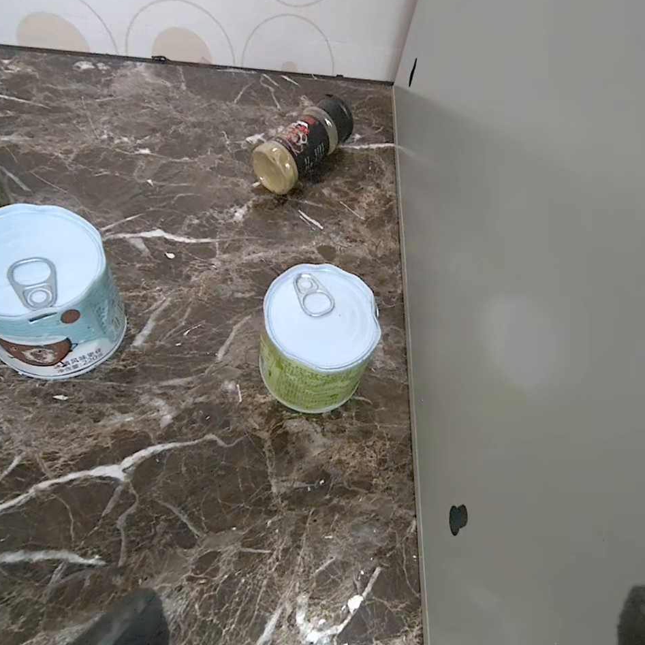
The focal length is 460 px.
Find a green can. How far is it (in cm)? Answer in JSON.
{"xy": [318, 333], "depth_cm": 28.2}
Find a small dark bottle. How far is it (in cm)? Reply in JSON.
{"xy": [304, 146], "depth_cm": 39.5}
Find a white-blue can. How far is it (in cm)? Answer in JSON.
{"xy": [32, 287], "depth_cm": 24.4}
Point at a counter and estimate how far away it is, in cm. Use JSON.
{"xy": [328, 507], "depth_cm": 29.5}
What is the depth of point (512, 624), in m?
0.195
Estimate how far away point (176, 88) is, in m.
0.431
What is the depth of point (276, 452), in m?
0.302
